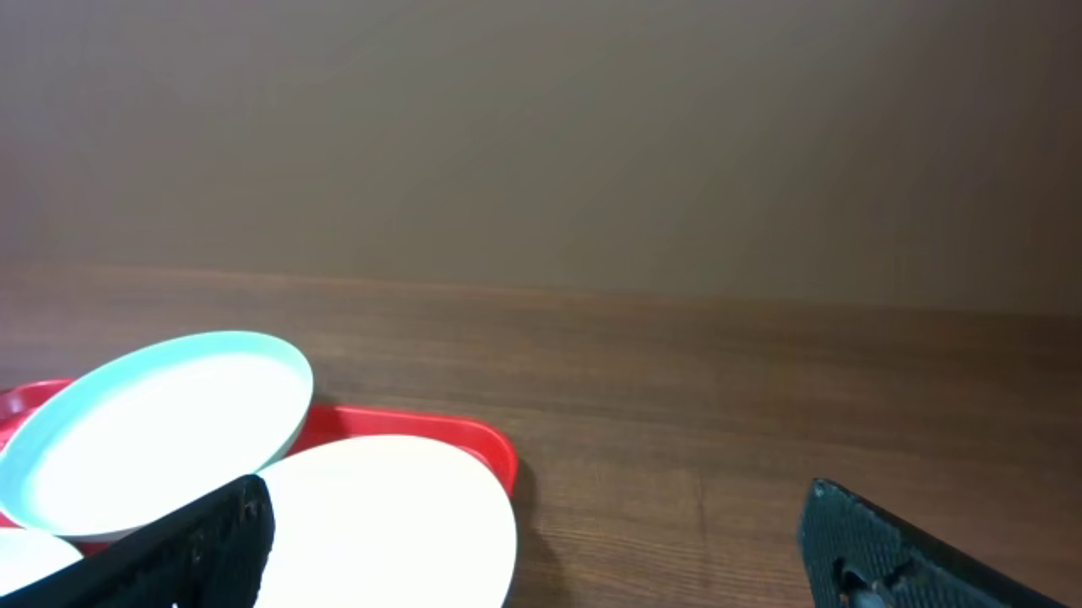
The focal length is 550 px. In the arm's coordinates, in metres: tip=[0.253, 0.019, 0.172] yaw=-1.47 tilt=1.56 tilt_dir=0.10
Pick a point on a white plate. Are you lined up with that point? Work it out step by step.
White plate: pixel (393, 507)
Spot straight below the gripper: below the image
Offset right in the image: about -0.083 m
Offset up in the image: about 0.164 m
Image right, in the arm's axes = (cos(yaw), sin(yaw)) = (cos(-1.47), sin(-1.47)) = (0.101, -0.995)
Image up, in the arm's axes = (-sin(yaw), cos(yaw)) = (0.995, 0.101)
Move = offset right * image right + offset up * image up = -0.083 * (0.101, -0.995) + 0.164 * (0.995, 0.101) = (0.155, 0.099) m
Goal = tip + move = (0.253, 0.019) + (0.155, 0.099) = (0.408, 0.118) m
Length of the move = sqrt(0.155^2 + 0.099^2) = 0.184 m
Lined up (within 0.02 m)? 0.184 >= 0.02, so no
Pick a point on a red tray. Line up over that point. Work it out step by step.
Red tray: pixel (335, 423)
Spot straight below the gripper: below the image
Offset right in the image: about -0.145 m
Offset up in the image: about 0.248 m
Image right, in the arm's axes = (cos(yaw), sin(yaw)) = (cos(-1.47), sin(-1.47)) = (0.101, -0.995)
Image up, in the arm's axes = (-sin(yaw), cos(yaw)) = (0.995, 0.101)
Move = offset right * image right + offset up * image up = -0.145 * (0.101, -0.995) + 0.248 * (0.995, 0.101) = (0.232, 0.169) m
Goal = tip + move = (0.253, 0.019) + (0.232, 0.169) = (0.485, 0.188) m
Length of the move = sqrt(0.232^2 + 0.169^2) = 0.287 m
Lined up before the move (within 0.02 m)? 0.287 >= 0.02, so no
